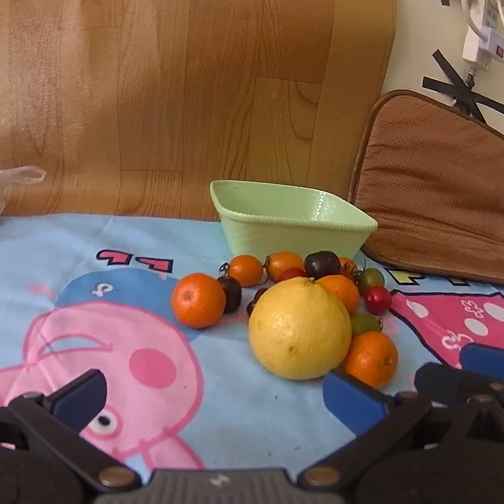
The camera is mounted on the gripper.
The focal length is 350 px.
(1) Which edge of the photo, right or left, is the brown seat cushion at (x=441, y=181) nearer to?
Solution: right
(2) If this photo were printed and then turned round through a half circle, which side would the brown seat cushion at (x=441, y=181) be on, left or right?
Solution: left
